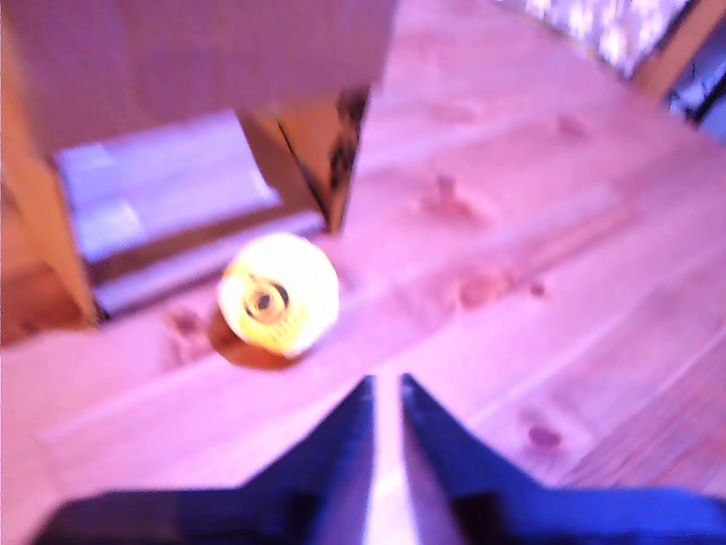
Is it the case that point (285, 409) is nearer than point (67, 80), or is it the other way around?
point (67, 80)

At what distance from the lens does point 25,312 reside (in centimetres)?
25.1

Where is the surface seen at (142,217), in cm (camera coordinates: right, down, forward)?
(-11.8, -3.1, 27.1)

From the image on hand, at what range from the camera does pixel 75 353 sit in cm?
24.3

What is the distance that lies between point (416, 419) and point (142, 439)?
0.168 metres

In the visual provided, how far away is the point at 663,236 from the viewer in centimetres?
39.7

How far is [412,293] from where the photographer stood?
0.309 metres

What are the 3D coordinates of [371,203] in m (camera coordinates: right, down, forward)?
(0.003, -0.051, 0.357)

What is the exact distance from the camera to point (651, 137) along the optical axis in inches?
19.80

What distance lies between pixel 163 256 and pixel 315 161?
0.104m

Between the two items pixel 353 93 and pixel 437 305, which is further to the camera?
pixel 437 305

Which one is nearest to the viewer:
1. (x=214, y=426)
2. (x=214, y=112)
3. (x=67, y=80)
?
(x=67, y=80)

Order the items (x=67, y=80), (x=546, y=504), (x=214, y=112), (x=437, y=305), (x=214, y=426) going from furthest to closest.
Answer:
(x=437, y=305) → (x=214, y=426) → (x=214, y=112) → (x=67, y=80) → (x=546, y=504)

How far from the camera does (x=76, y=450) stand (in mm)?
216

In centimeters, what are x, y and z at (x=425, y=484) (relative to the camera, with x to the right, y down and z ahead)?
(1.0, 3.6, 8.9)

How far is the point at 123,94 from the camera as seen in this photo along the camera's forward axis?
178 mm

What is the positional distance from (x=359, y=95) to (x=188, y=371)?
16.1cm

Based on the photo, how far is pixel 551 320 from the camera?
316 millimetres

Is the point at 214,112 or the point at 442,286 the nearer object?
the point at 214,112

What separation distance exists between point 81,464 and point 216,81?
0.541 ft

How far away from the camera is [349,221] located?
13.39 inches

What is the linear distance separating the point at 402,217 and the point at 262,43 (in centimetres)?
17.3

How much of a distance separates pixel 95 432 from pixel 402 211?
0.742 ft
